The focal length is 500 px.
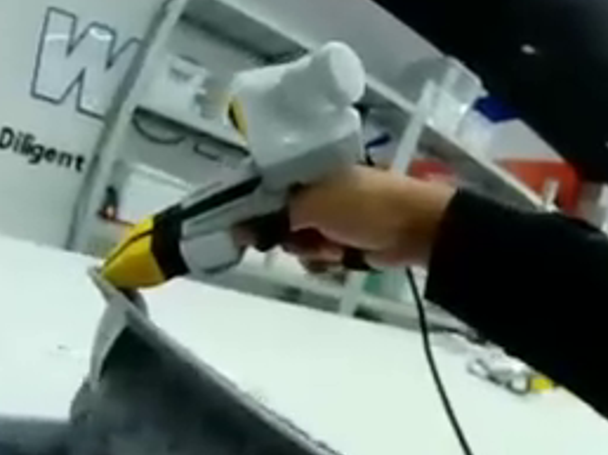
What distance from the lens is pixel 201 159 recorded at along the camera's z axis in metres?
2.82

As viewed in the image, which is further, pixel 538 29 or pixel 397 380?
pixel 538 29

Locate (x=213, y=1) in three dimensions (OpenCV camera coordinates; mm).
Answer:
(-490, -1049, 2160)

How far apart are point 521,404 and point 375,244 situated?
0.87 m

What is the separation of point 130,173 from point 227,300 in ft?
4.70

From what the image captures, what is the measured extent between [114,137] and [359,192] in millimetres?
1964

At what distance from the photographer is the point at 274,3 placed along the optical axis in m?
2.87

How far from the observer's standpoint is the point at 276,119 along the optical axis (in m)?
0.29

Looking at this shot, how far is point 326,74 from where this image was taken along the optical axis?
275mm

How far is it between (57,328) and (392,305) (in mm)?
2623

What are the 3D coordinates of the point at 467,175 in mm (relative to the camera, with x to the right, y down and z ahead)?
(1189, -404, 3567)

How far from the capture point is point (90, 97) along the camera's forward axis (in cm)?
243.8

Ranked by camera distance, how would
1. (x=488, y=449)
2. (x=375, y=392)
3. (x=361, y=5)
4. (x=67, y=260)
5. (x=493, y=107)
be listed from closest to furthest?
(x=488, y=449) < (x=375, y=392) < (x=67, y=260) < (x=361, y=5) < (x=493, y=107)

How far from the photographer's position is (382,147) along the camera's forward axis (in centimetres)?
335.5

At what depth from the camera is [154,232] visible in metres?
0.32

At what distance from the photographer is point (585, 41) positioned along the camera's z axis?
281.0 centimetres

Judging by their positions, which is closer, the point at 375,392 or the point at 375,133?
the point at 375,392

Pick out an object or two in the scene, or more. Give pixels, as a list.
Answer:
- cable [446, 404]
